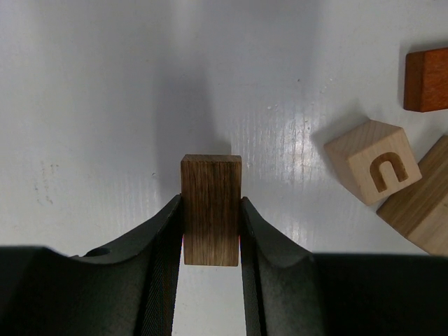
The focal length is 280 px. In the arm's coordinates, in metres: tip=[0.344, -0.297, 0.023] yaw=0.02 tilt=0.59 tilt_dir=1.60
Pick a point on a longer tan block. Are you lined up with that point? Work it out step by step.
Longer tan block: at (420, 210)
Spot straight below the gripper: (212, 202)
Offset right in the picture ≈ 0.110 m
Offset up in the picture ≈ -0.001 m
Picture right, in the arm's axes = (cos(yaw), sin(yaw)) = (cos(0.02), sin(0.02)) = (1.000, 0.020)
Picture up, in the arm's axes = (-sin(yaw), cos(yaw)) = (-0.020, 1.000)
Move = offset right × picture right + offset up × picture up = 0.110 × (1.000, 0.020) + (-0.001) × (-0.020, 1.000) = (0.110, 0.001) m
New position = tip + move = (0.344, -0.297) + (0.110, 0.001) = (0.454, -0.296) m
Length of the move = √(0.110² + 0.001²) = 0.110 m
Lined up (within 0.02 m)? 0.110 ≥ 0.02, so no
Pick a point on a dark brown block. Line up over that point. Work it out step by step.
Dark brown block: at (211, 183)
Spot straight below the gripper: (212, 202)
Offset right in the picture ≈ -0.001 m
Offset up in the picture ≈ 0.015 m
Picture right, in the arm's axes = (cos(yaw), sin(yaw)) = (cos(0.02), sin(0.02)) = (1.000, 0.020)
Picture up, in the arm's axes = (-sin(yaw), cos(yaw)) = (-0.020, 1.000)
Move = offset right × picture right + offset up × picture up = -0.001 × (1.000, 0.020) + 0.015 × (-0.020, 1.000) = (-0.001, 0.015) m
New position = tip + move = (0.344, -0.297) + (-0.001, 0.015) = (0.343, -0.282) m
Length of the move = √((-0.001)² + 0.015²) = 0.015 m
Already lined up (within 0.02 m)? 0.015 < 0.02, so yes
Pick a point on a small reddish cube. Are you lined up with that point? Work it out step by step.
Small reddish cube: at (427, 79)
Spot straight below the gripper: (212, 202)
Offset right in the picture ≈ 0.105 m
Offset up in the picture ≈ 0.065 m
Picture right, in the arm's axes = (cos(yaw), sin(yaw)) = (cos(0.02), sin(0.02)) = (1.000, 0.020)
Picture up, in the arm's axes = (-sin(yaw), cos(yaw)) = (-0.020, 1.000)
Move = offset right × picture right + offset up × picture up = 0.105 × (1.000, 0.020) + 0.065 × (-0.020, 1.000) = (0.104, 0.067) m
New position = tip + move = (0.344, -0.297) + (0.104, 0.067) = (0.448, -0.230) m
Length of the move = √(0.104² + 0.067²) = 0.124 m
Lined up (within 0.02 m)? 0.124 ≥ 0.02, so no
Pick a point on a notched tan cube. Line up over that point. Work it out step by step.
Notched tan cube: at (372, 170)
Spot straight below the gripper: (212, 202)
Offset right in the picture ≈ 0.078 m
Offset up in the picture ≈ 0.022 m
Picture right, in the arm's axes = (cos(yaw), sin(yaw)) = (cos(0.02), sin(0.02)) = (1.000, 0.020)
Picture up, in the arm's axes = (-sin(yaw), cos(yaw)) = (-0.020, 1.000)
Move = offset right × picture right + offset up × picture up = 0.078 × (1.000, 0.020) + 0.022 × (-0.020, 1.000) = (0.078, 0.024) m
New position = tip + move = (0.344, -0.297) + (0.078, 0.024) = (0.422, -0.273) m
Length of the move = √(0.078² + 0.024²) = 0.082 m
Already lined up (within 0.02 m)? 0.082 ≥ 0.02, so no
